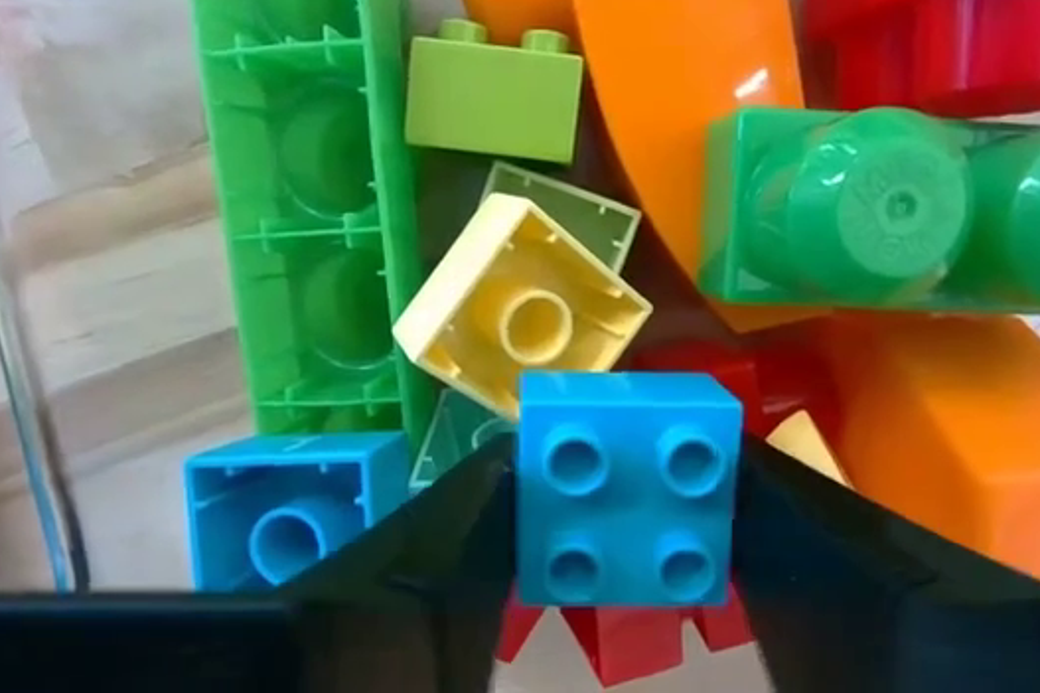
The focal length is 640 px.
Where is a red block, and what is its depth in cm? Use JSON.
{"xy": [616, 630], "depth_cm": 12.5}
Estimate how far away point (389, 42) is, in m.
0.117
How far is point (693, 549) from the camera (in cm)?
8.8
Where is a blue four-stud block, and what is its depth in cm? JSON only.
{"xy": [630, 484], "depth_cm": 8.8}
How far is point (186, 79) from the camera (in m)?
0.152
